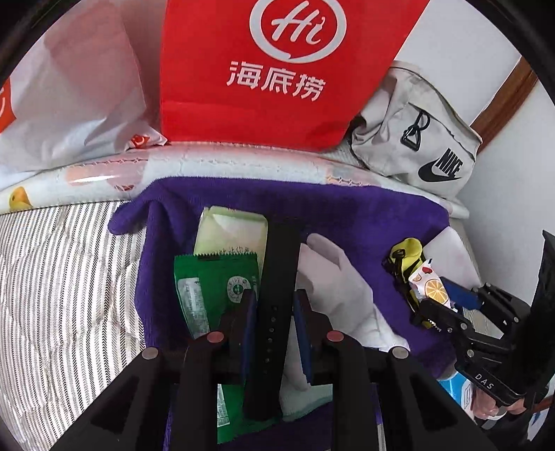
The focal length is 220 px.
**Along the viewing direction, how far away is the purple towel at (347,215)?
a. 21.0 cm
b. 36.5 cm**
a. 21.0 cm

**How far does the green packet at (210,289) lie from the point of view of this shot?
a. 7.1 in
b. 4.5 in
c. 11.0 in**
b. 4.5 in

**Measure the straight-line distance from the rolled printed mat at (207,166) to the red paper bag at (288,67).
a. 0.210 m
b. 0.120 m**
b. 0.120 m

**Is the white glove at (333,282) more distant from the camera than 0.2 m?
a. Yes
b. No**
b. No

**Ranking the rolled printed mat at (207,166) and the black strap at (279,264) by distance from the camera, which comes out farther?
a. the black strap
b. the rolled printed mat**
b. the rolled printed mat

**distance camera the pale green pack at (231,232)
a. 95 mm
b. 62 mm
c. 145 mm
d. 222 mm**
c. 145 mm

